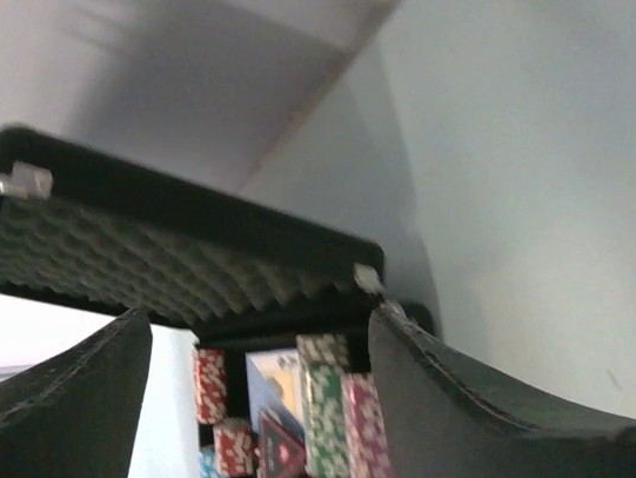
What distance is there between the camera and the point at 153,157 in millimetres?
425

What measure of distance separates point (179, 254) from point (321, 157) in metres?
0.180

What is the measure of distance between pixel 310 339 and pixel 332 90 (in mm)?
192

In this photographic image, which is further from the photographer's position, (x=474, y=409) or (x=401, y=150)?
(x=401, y=150)

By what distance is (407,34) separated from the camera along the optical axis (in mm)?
333

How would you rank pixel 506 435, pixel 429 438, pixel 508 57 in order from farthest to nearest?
pixel 508 57, pixel 429 438, pixel 506 435

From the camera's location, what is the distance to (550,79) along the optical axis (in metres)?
0.256

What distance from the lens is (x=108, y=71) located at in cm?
33.0

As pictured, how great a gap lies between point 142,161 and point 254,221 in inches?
8.87

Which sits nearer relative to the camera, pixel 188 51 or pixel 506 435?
pixel 506 435

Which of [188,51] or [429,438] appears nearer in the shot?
[429,438]

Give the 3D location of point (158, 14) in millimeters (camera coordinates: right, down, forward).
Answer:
(-98, -137, 303)

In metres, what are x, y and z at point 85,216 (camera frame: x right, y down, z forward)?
(-0.102, -0.010, 0.212)

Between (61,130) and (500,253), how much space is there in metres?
0.313

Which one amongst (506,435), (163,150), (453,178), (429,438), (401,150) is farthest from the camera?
(163,150)

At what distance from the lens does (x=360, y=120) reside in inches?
14.50

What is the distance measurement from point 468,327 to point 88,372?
236 mm

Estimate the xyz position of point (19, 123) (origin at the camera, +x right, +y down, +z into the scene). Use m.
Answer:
(-0.215, -0.084, 0.343)

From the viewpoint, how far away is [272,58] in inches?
14.28

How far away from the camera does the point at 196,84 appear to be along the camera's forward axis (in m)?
0.365

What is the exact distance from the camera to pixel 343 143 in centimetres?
38.2

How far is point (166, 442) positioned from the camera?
68.0 centimetres

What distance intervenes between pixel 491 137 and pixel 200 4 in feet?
0.619
